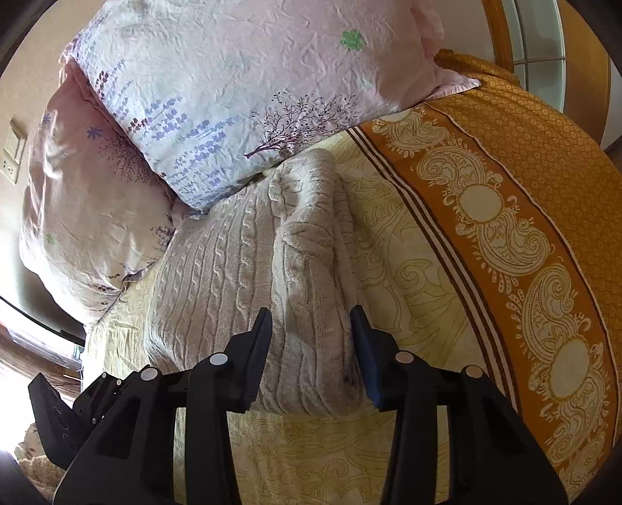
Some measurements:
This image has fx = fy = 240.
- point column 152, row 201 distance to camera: 29.8 cm
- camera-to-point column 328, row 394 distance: 8.5 cm
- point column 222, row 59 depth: 15.5 cm
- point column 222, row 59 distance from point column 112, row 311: 54.2 cm
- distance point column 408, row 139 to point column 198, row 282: 24.6 cm
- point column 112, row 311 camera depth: 39.6 cm
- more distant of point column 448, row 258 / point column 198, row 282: Point column 198, row 282
